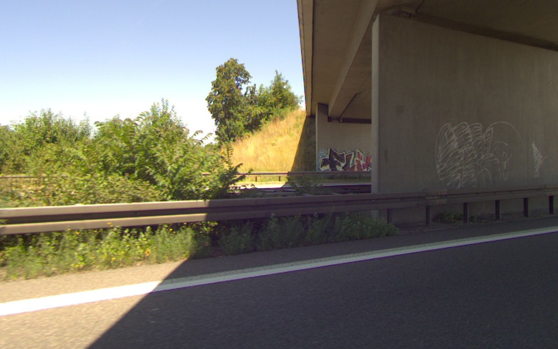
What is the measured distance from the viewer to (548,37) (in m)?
14.7

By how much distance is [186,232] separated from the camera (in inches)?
242

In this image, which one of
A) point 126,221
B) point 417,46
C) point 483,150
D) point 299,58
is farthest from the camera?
point 299,58

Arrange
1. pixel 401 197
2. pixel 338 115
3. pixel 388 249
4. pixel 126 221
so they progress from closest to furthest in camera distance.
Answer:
pixel 126 221 → pixel 388 249 → pixel 401 197 → pixel 338 115

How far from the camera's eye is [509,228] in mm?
8876

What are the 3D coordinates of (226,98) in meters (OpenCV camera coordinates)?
(-6.26, -8.66, 52.74)

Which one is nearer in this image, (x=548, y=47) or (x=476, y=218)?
(x=476, y=218)

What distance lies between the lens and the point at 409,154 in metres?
10.8

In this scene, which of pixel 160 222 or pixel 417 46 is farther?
pixel 417 46

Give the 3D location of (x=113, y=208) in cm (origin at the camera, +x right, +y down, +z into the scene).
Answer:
(-219, 44, 575)

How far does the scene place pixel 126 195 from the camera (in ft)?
19.2

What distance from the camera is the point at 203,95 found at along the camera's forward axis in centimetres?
5196

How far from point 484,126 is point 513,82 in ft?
6.39

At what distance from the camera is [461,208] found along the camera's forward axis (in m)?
11.3

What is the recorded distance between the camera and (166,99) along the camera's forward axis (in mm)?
35769

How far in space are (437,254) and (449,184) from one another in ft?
13.0

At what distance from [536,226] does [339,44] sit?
1127 cm

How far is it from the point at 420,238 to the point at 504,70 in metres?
7.74

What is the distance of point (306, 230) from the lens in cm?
747

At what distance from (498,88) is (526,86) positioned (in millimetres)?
1428

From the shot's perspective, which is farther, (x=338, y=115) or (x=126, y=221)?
(x=338, y=115)

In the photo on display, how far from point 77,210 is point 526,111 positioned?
42.8 feet

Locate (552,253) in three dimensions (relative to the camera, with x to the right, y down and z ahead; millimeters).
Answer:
(3859, 1064, 7050)
